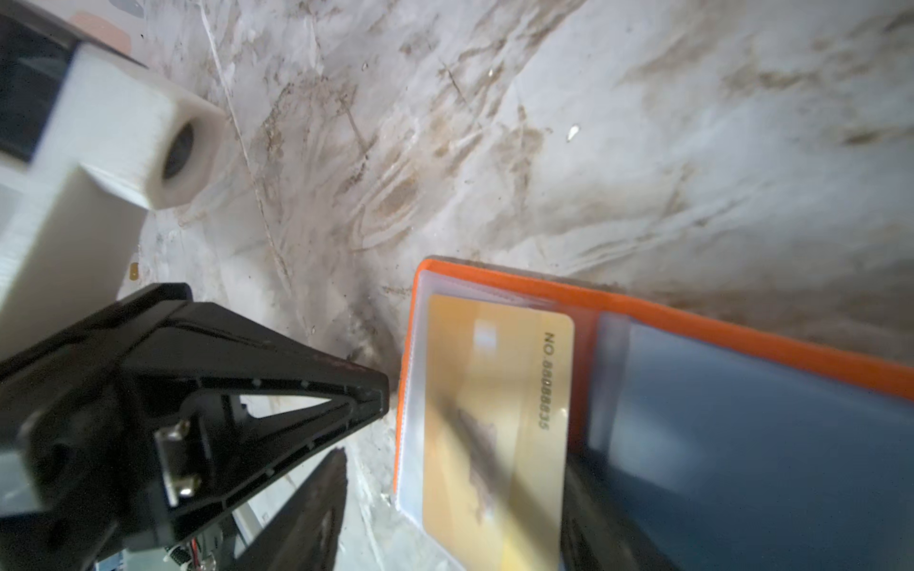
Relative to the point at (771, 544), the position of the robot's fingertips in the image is higher.
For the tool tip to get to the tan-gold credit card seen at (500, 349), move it 0.6 inches right, 1.1 inches up and 0.6 inches forward.
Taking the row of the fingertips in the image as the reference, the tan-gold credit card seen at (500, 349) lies above it.
